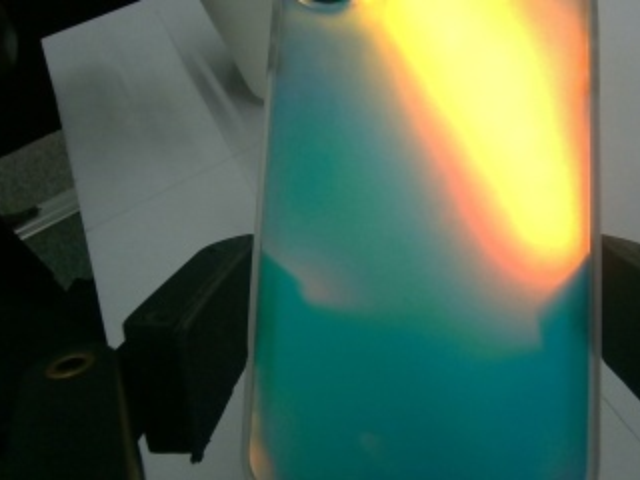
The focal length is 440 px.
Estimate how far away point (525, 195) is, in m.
0.08
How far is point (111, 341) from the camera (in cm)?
23.7
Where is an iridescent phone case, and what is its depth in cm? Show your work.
Pixel: (421, 379)
Endpoints: (257, 239), (593, 239)
Span in pixels = 593 - 257 = 336 px
Actual span ≈ 6.4 cm
Depth = focal length * actual span / span in pixels = 440 * 6.4 / 336 = 8.4 cm
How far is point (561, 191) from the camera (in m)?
0.08
